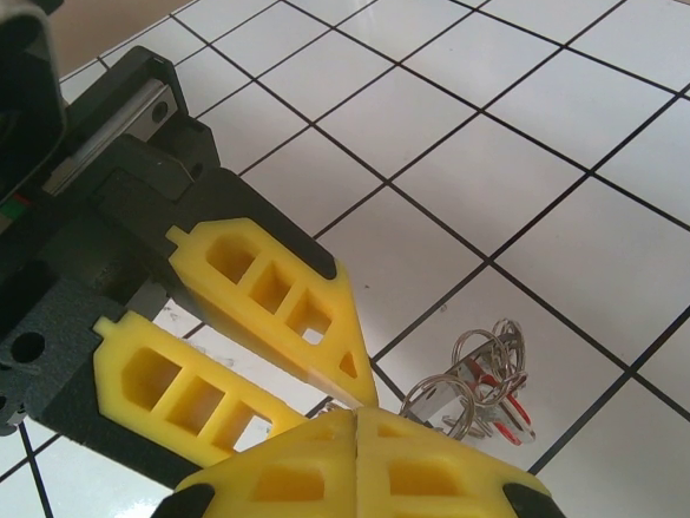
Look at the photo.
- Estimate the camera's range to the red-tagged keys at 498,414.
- About 241 mm.
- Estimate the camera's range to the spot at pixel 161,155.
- About 111 mm.
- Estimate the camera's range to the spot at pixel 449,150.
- About 356 mm.
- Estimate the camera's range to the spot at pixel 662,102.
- About 338 mm.
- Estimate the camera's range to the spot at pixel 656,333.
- About 254 mm.
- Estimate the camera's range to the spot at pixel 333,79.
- About 432 mm.
